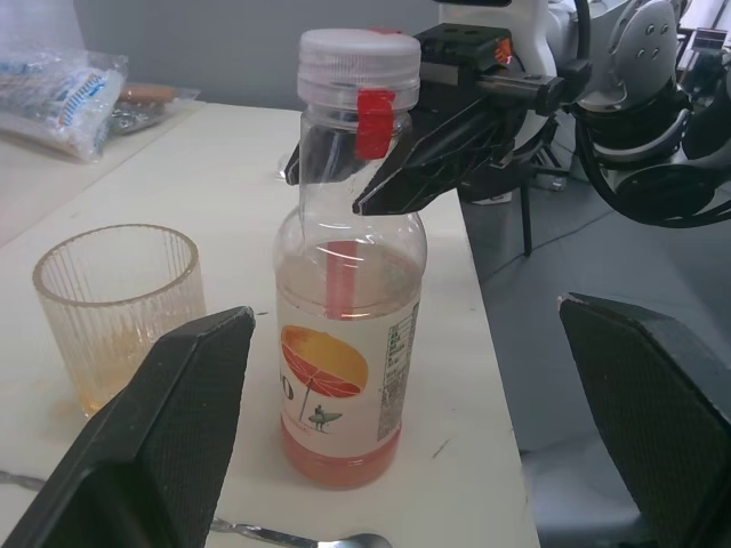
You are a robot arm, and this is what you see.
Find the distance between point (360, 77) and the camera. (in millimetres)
About 133 mm
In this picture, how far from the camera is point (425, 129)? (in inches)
About 6.1 in
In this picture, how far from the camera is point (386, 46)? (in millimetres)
About 132 mm
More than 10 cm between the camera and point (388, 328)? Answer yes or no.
Yes
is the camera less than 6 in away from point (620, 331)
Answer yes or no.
Yes
